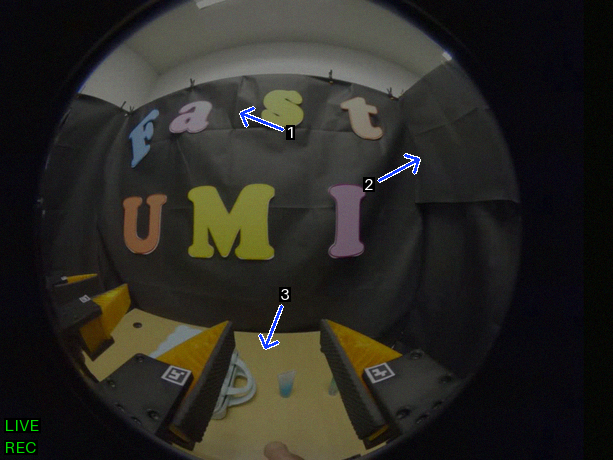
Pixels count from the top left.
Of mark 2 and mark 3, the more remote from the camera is mark 2.
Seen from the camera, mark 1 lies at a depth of 76.1 centimetres.
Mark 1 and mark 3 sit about 110.9 centimetres from each other.
